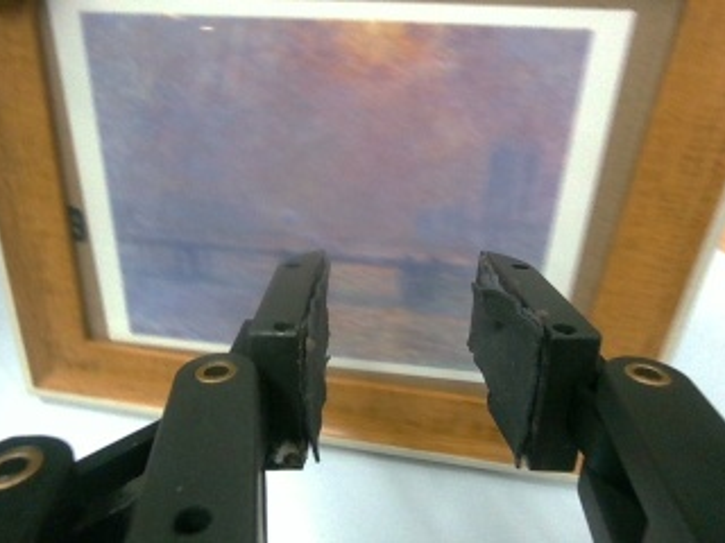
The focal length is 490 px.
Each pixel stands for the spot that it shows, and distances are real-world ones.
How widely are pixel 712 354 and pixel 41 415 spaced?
1.052 ft

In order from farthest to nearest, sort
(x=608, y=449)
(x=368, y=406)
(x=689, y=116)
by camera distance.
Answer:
(x=368, y=406), (x=689, y=116), (x=608, y=449)

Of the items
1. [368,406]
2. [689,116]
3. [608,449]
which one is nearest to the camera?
[608,449]

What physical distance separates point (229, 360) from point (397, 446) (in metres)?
0.140

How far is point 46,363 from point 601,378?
0.690 feet

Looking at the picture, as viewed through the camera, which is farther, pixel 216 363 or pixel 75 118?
pixel 75 118

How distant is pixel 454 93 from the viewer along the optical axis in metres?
0.152

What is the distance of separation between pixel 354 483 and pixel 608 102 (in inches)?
6.46

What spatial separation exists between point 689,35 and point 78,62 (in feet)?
0.606

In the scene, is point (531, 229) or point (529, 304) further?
point (531, 229)

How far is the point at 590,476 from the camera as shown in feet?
0.227

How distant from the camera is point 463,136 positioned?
0.157m

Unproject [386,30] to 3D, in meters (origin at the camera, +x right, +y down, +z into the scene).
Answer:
(0.007, -0.072, 0.147)

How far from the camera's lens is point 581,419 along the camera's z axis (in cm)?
7.2

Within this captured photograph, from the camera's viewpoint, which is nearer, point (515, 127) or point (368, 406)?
point (515, 127)

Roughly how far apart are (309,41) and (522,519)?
0.188 metres

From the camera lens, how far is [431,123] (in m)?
0.156

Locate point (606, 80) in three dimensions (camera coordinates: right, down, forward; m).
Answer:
(0.072, -0.057, 0.146)

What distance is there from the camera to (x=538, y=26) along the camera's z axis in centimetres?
14.3

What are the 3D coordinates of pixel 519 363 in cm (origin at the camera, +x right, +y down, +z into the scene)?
(2.5, 1.5, 8.0)

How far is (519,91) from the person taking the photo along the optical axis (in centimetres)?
15.0

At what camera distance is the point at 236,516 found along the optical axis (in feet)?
0.151

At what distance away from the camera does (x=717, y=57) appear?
0.137m
